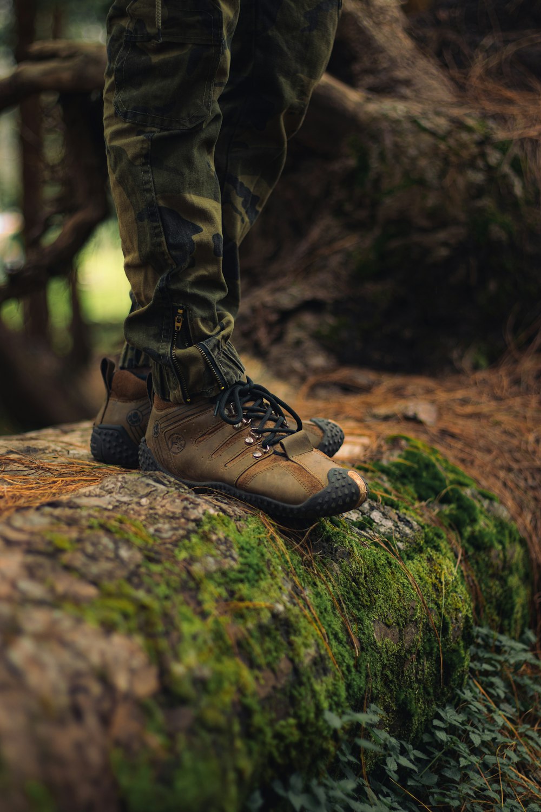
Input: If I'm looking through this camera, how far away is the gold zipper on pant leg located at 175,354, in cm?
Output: 75.7 centimeters from the camera.
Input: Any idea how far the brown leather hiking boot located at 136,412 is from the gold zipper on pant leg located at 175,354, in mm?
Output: Around 183 millimeters.
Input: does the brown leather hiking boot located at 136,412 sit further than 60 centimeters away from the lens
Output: Yes.
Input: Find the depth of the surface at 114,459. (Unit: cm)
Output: It's roughly 92.5 centimeters from the lens.
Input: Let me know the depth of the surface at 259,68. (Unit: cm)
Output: The depth is 87.0 centimeters.
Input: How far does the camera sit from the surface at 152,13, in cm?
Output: I'd say 70.4 centimeters.
